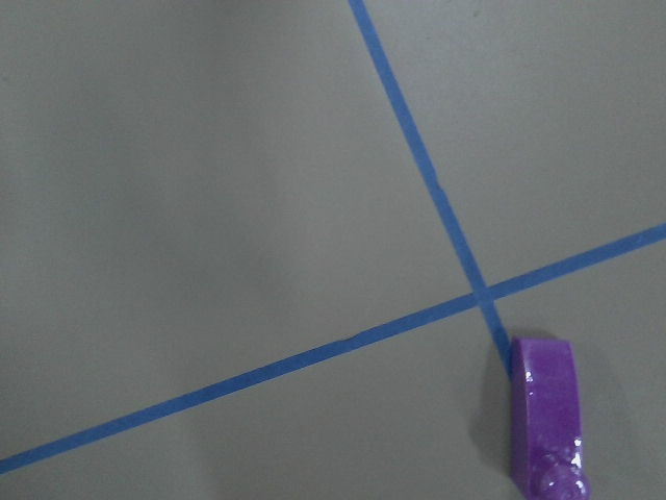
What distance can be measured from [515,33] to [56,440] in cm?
44.2

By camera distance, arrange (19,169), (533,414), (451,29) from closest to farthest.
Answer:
(533,414) → (451,29) → (19,169)

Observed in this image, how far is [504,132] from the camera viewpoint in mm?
335

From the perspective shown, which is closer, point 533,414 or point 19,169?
point 533,414

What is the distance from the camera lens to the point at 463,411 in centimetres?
32.4

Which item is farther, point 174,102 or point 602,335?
point 174,102

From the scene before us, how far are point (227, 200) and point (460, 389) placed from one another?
21.0 cm

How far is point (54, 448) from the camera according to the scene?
0.356 metres

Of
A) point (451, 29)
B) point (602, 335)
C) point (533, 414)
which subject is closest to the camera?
point (533, 414)

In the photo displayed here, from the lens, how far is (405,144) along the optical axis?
34.3cm

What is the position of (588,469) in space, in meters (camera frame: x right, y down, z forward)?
(0.165, 0.140, 0.312)

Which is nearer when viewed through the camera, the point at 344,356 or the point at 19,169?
the point at 344,356

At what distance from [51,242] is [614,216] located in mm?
405

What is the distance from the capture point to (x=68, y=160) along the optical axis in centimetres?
37.2

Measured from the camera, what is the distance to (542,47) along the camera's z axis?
335 mm

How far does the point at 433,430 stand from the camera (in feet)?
1.068

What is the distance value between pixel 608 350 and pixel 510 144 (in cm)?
15.1

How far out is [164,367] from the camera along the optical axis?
351mm

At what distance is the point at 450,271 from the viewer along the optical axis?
332 mm

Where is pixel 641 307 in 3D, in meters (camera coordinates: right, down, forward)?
(0.201, 0.036, 0.315)

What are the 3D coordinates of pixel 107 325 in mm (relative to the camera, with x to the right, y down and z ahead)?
(-167, 54, 358)

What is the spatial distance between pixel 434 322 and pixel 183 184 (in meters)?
0.207

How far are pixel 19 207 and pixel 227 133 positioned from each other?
17.4 cm
